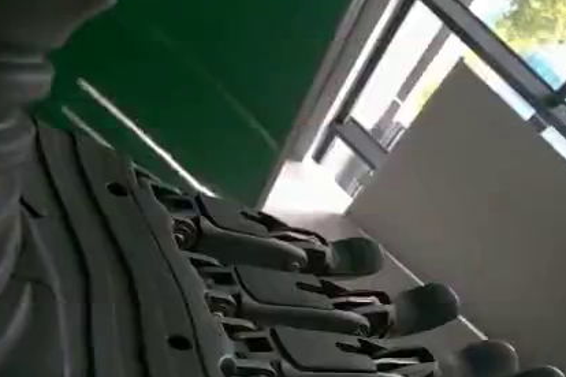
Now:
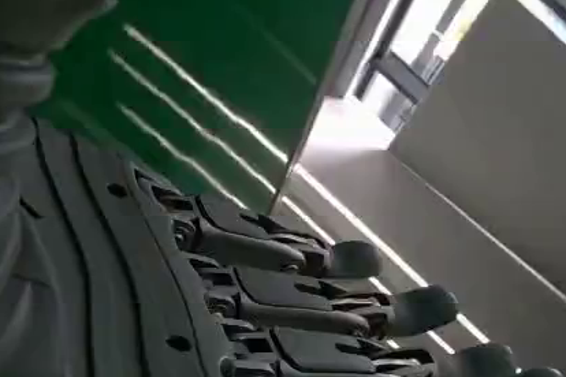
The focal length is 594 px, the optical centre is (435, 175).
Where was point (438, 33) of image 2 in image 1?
[398, 100]
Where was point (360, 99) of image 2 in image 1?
[318, 162]
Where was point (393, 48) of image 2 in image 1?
[353, 113]
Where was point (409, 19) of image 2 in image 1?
[371, 85]
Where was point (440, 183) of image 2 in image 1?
[397, 248]
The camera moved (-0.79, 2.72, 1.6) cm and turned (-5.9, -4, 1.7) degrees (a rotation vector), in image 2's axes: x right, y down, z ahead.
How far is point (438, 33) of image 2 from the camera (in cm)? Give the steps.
Match in image 1: (398, 100)
Lens distortion: small
Without the rotation = (398, 100) rotated by (5.9, 4, -1.7) degrees = (436, 38)
Parallax in y = 38 - 33 = 5 px, too small to triangulate
Depth by eye ≈ 347.0 cm
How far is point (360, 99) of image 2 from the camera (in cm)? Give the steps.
Match in image 1: (318, 162)
Lens distortion: small
Without the rotation = (318, 162) rotated by (5.9, 4, -1.7) degrees = (359, 104)
Parallax in y = 104 - 99 = 5 px, too small to triangulate
Depth by eye ≈ 404.4 cm
